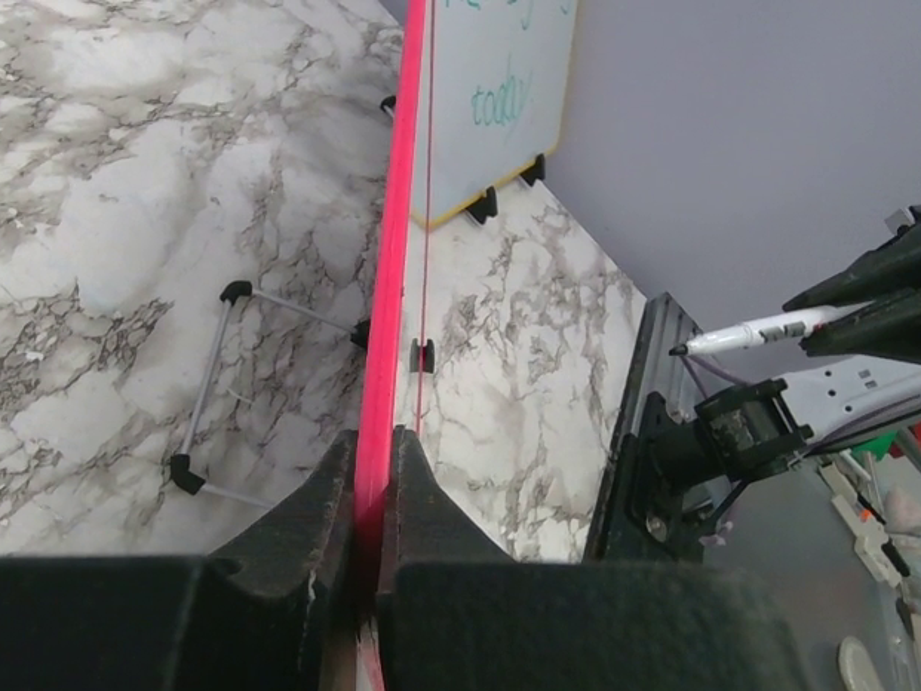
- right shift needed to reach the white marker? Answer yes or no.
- yes
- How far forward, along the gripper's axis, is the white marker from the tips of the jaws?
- ~0.086 m
